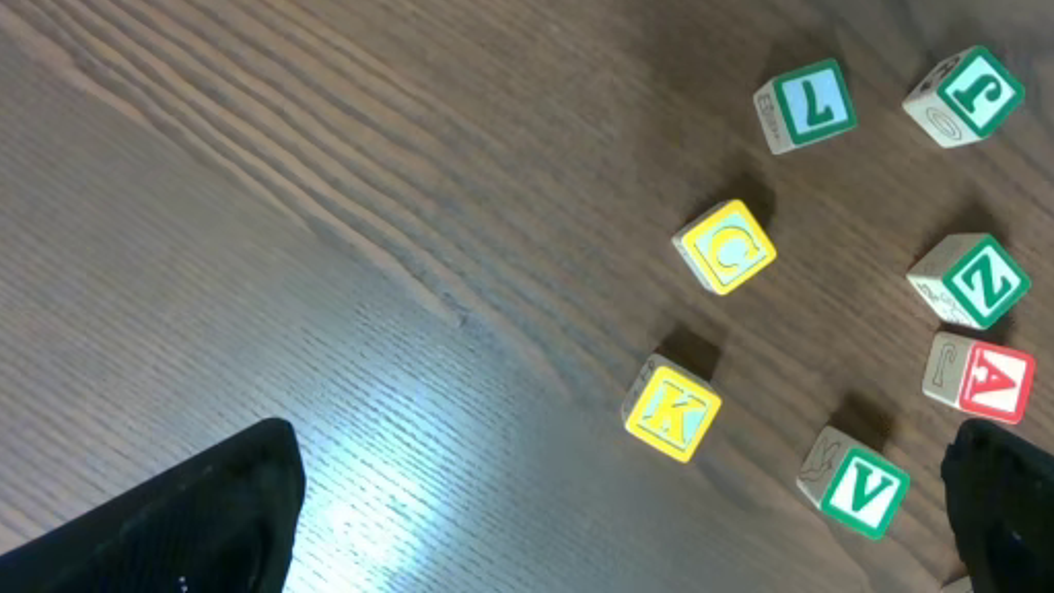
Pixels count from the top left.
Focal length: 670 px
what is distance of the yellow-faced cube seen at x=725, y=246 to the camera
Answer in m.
0.275
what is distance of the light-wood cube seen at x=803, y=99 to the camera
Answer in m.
0.279
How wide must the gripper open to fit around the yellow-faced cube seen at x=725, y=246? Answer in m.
0.033
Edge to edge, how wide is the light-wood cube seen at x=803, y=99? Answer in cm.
3.8
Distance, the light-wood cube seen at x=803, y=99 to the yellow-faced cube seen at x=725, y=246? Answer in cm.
7.0
